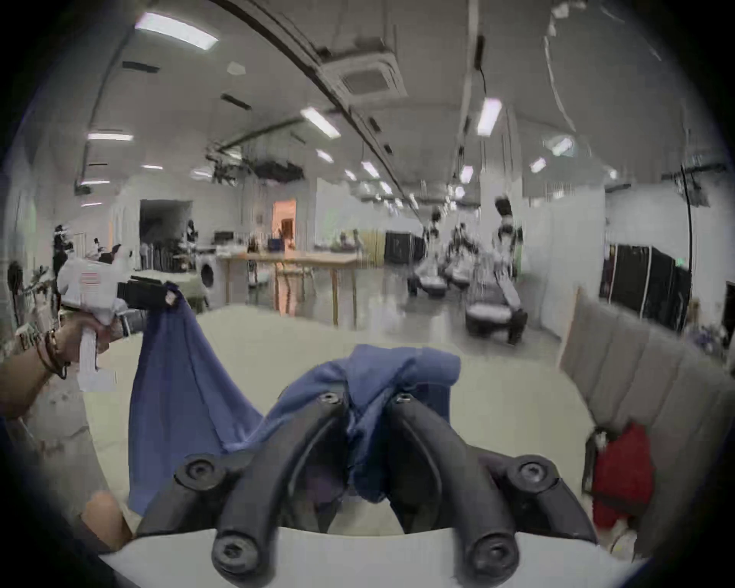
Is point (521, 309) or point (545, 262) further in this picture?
point (545, 262)

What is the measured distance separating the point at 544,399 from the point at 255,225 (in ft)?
28.030

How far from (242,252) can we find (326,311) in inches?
53.02

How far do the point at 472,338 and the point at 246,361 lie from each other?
7.045 ft

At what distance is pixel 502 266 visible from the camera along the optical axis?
78.68 inches

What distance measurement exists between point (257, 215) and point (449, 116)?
7281 mm

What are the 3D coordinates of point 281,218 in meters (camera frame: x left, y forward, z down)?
(3.130, 7.237, -2.787)

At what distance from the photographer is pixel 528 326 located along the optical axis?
8.003 ft

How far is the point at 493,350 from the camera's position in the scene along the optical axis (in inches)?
72.55

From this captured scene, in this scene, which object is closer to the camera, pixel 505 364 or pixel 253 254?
pixel 505 364

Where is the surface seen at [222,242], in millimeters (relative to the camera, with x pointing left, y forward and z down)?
(4963, 6236, -1785)

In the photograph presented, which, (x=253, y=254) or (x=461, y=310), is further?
(x=461, y=310)

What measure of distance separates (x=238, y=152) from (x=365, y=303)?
6.711 m

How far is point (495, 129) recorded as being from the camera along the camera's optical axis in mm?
4045

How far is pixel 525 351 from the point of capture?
1786 millimetres

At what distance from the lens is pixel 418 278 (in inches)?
142.60

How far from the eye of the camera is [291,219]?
7.118m

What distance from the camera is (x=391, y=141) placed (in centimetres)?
692.4

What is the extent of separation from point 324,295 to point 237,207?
5.925 m

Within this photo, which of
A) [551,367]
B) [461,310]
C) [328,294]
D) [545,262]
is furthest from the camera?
[328,294]

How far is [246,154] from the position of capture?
565.3cm

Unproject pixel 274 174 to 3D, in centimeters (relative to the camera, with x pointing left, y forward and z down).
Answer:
(303.5, 599.1, -390.4)

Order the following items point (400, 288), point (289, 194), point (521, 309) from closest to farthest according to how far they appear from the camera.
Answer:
point (521, 309) < point (400, 288) < point (289, 194)
